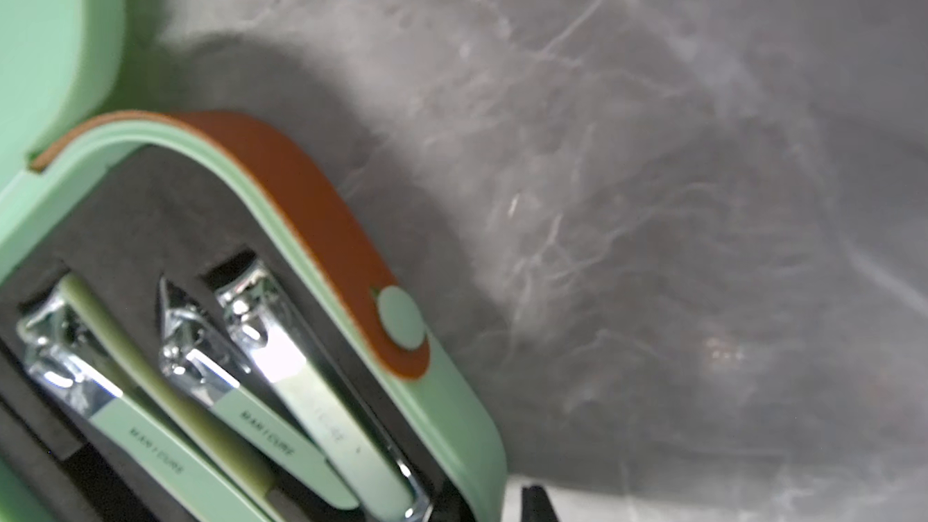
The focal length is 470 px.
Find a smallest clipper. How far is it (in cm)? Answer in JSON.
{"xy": [261, 320], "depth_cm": 8.5}
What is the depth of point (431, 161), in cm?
8.8
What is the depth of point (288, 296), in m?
0.086
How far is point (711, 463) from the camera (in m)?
0.098
